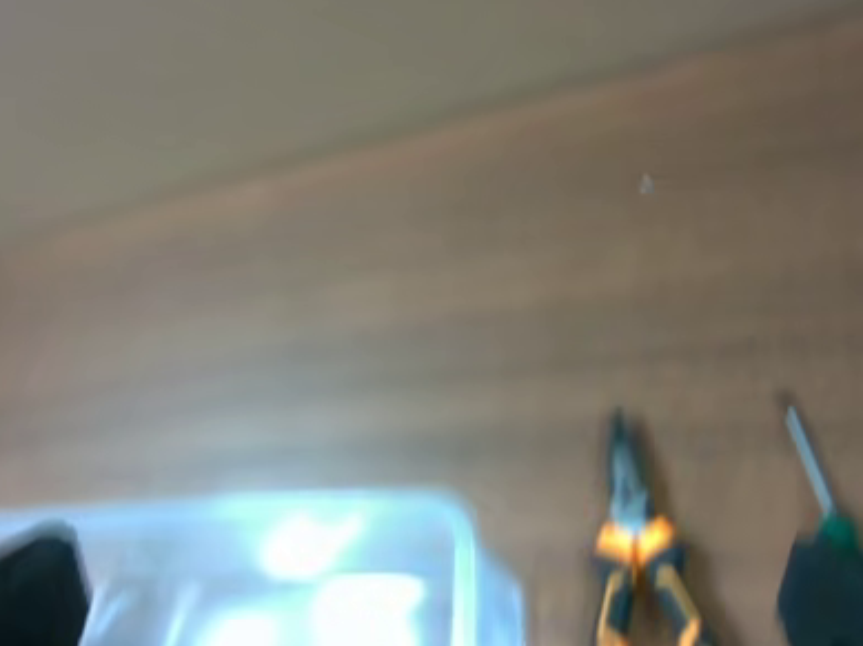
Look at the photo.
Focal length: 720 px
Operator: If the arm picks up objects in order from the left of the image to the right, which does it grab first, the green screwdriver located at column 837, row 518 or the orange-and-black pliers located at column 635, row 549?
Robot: the orange-and-black pliers
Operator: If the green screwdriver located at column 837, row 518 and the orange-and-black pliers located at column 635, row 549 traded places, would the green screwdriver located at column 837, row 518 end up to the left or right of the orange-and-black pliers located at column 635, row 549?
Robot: left
